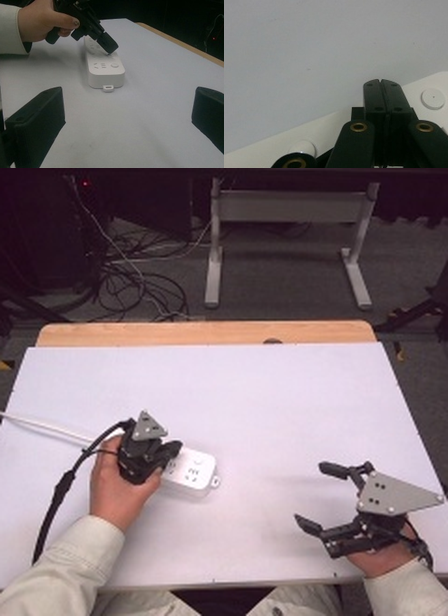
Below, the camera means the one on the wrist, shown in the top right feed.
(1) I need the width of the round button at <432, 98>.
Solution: 0.015 m
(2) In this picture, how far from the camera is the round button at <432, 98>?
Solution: 0.124 m
